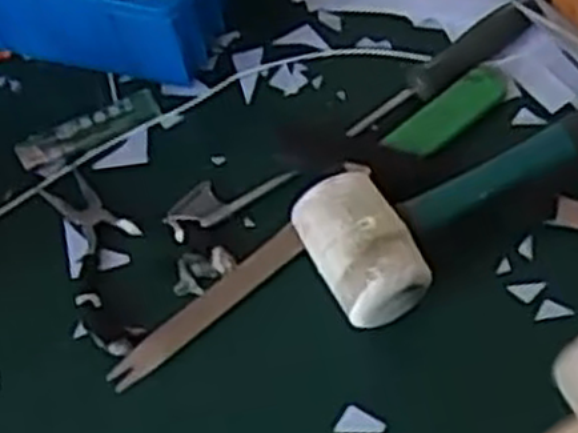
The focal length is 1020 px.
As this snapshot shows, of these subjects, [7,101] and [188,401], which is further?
[7,101]

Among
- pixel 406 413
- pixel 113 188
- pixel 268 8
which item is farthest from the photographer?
pixel 268 8

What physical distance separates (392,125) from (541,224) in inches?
4.07

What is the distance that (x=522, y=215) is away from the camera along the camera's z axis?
534 mm

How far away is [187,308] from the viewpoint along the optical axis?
53.6 cm

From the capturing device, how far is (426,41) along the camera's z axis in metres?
0.616

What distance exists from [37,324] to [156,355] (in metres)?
0.068

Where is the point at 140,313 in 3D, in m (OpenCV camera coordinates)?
(-0.077, 0.050, 0.537)

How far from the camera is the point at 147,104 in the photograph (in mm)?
608

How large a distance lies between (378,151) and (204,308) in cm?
13.0

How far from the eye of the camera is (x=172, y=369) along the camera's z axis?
20.41 inches

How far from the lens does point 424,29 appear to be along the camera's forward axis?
0.626 metres

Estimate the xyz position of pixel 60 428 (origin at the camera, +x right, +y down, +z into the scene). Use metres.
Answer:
(-0.110, 0.102, 0.508)

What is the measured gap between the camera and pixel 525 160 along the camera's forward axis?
53.2cm

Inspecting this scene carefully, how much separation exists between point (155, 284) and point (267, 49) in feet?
0.566

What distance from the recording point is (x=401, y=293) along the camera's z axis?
496 mm

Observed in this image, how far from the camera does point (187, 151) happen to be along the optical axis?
59.1cm

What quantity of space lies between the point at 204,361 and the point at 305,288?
64 millimetres

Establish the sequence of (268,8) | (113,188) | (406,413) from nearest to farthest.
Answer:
(406,413) → (113,188) → (268,8)

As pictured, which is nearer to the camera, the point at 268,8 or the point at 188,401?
the point at 188,401

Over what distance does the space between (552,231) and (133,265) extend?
22.3cm

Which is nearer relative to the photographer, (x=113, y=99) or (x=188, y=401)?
(x=188, y=401)

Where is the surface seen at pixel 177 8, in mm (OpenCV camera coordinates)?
(-60, -112, 549)
